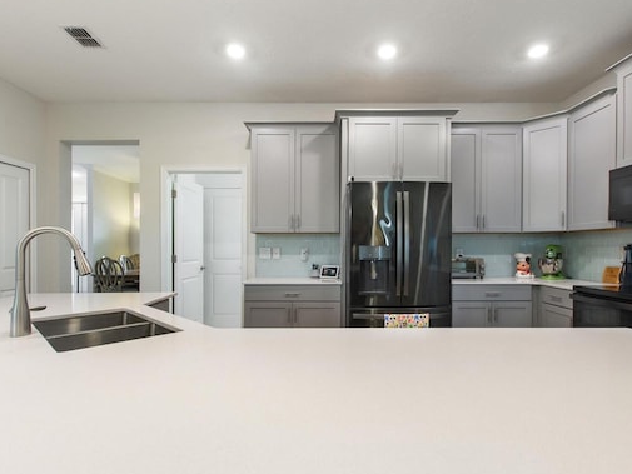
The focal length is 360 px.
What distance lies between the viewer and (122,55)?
3.12 m

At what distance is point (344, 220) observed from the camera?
3257 mm

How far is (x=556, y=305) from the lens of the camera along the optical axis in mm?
2851

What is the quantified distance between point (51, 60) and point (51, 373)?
3.35 metres

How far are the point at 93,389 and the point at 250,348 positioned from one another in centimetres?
42

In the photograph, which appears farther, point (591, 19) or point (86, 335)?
point (591, 19)

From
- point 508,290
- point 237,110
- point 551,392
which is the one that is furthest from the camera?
point 237,110

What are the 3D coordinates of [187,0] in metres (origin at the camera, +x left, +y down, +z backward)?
(0.80, -1.48, -2.41)

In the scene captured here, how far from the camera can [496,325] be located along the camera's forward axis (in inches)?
120

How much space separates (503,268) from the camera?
3.67 metres

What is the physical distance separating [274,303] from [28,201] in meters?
2.78

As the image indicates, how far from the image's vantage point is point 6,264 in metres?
3.61

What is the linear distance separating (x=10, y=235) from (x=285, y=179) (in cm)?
265

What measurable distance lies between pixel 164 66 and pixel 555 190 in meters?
3.65

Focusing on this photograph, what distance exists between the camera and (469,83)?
3358 mm

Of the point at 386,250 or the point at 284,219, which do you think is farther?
the point at 284,219

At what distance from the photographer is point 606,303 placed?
2.25 metres

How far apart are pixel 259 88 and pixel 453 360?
3.34 m

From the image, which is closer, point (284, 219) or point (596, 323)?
point (596, 323)

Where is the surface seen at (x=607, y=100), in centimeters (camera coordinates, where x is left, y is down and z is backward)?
(-230, -107, -271)

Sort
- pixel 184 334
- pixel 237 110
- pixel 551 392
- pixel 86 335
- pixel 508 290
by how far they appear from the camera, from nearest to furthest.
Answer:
1. pixel 551 392
2. pixel 184 334
3. pixel 86 335
4. pixel 508 290
5. pixel 237 110

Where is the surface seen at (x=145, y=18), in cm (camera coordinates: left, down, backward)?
(114, -148, -262)

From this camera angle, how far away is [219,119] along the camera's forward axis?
3997mm
